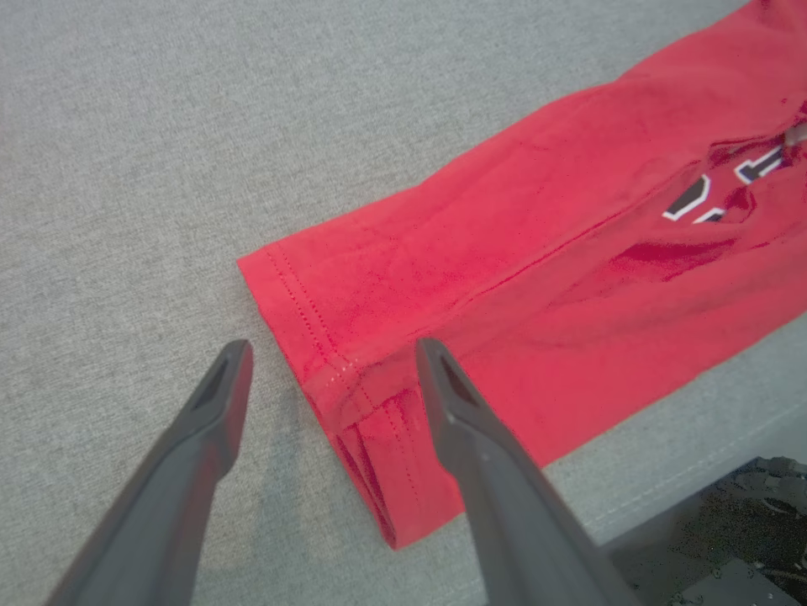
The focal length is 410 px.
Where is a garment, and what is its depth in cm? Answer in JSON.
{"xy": [659, 217], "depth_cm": 17.3}
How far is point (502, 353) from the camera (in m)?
0.161
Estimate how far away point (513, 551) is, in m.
0.058
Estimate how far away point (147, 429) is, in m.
0.155
